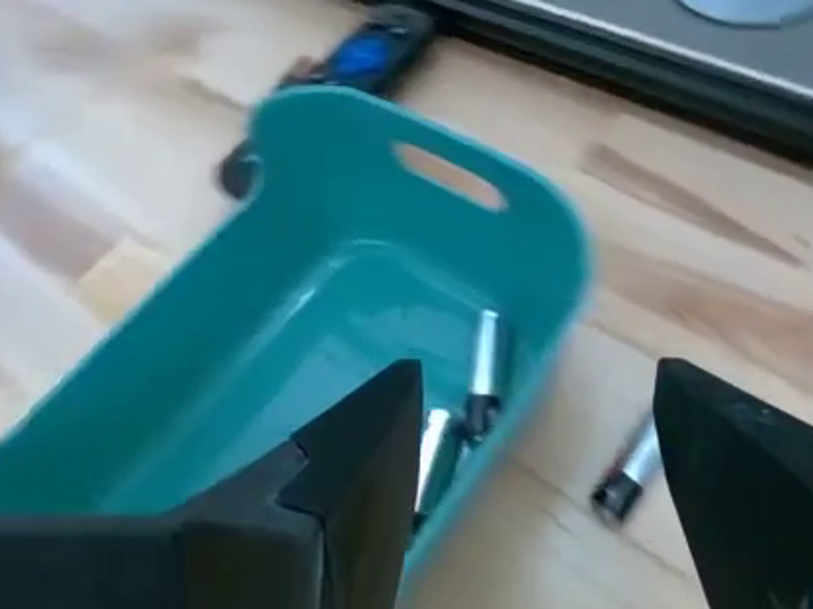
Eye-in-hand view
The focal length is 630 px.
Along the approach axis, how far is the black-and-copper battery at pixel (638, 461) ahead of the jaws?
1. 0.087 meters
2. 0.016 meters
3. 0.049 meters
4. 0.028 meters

1. 0.087 meters

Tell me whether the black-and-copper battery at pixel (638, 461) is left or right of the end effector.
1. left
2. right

2. right

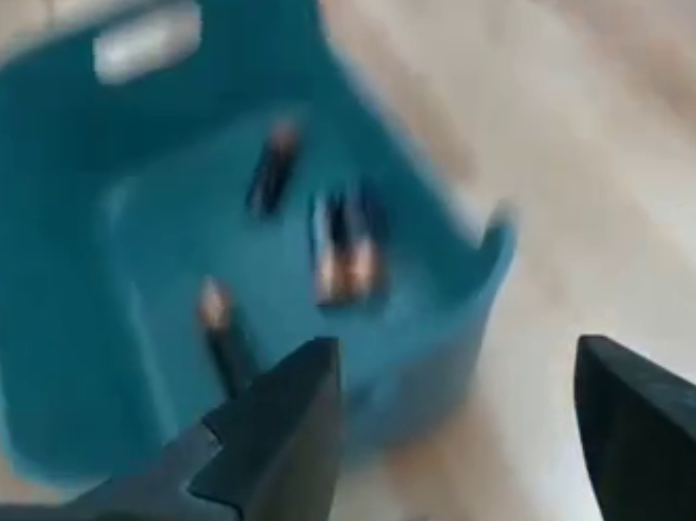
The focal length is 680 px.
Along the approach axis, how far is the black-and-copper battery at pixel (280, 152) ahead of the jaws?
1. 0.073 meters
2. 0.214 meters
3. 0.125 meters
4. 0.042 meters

2. 0.214 meters

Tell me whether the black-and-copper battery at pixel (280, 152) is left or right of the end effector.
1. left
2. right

1. left

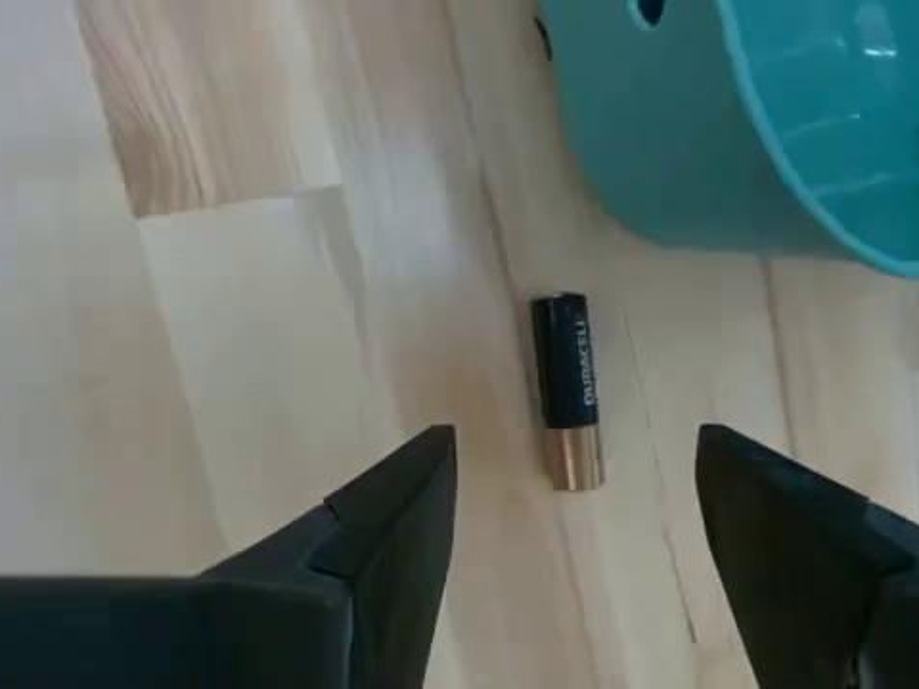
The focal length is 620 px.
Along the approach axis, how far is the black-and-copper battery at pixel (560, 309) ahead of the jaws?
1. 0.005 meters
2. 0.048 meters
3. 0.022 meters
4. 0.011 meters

2. 0.048 meters

